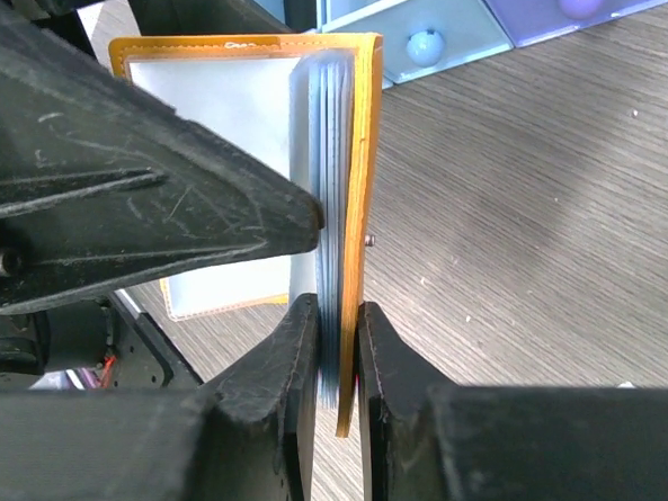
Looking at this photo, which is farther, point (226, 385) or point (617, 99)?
point (617, 99)

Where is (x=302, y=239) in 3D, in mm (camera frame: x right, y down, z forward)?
(-7, -2, 110)

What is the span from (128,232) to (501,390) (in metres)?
0.097

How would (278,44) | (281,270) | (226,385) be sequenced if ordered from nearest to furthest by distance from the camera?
1. (226,385)
2. (278,44)
3. (281,270)

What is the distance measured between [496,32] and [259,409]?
240 mm

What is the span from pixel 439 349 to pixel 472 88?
15.0 centimetres

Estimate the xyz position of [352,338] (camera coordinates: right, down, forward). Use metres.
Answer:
(0.005, 0.022, 0.122)

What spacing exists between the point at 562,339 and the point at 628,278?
0.042 m

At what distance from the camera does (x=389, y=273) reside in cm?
29.9

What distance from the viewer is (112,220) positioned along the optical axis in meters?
0.110

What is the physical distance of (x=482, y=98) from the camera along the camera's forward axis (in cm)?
27.1

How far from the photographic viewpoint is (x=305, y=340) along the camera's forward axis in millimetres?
108

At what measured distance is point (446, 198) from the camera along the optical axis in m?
0.280

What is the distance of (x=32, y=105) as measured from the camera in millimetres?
95

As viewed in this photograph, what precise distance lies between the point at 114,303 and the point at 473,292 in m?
0.336

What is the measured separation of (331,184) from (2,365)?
13.76 inches

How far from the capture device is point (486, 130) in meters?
0.269

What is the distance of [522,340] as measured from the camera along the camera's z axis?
25.1 cm

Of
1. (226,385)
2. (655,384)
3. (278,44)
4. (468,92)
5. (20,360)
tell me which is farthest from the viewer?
(20,360)

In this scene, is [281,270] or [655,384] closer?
[281,270]

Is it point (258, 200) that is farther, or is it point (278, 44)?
point (278, 44)

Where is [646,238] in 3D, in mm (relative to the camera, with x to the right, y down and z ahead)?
(146, -6, 221)

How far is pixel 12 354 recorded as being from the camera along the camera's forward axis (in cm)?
35.5
